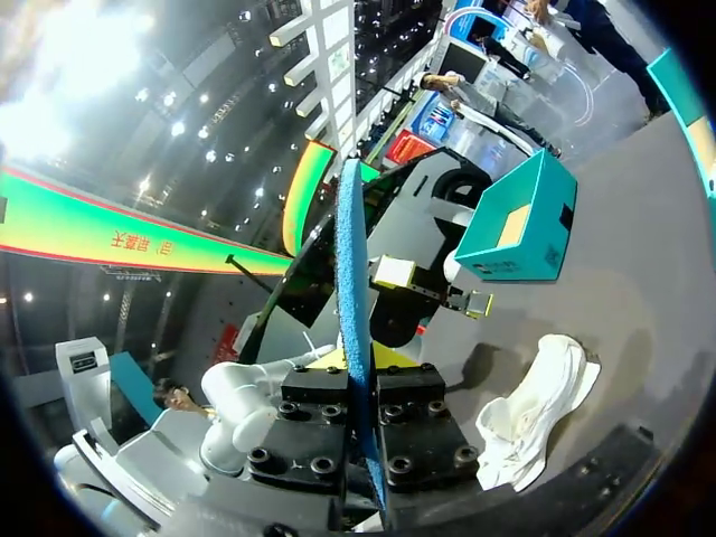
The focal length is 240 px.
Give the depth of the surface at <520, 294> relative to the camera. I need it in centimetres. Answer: 49.9 centimetres
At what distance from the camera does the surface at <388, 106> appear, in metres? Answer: 7.505 metres
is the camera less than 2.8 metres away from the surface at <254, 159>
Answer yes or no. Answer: no
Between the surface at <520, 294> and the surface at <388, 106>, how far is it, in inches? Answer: 357.4 inches
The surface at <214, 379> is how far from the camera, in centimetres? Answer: 38.6 centimetres
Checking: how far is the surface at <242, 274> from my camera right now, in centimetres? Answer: 651.0 centimetres
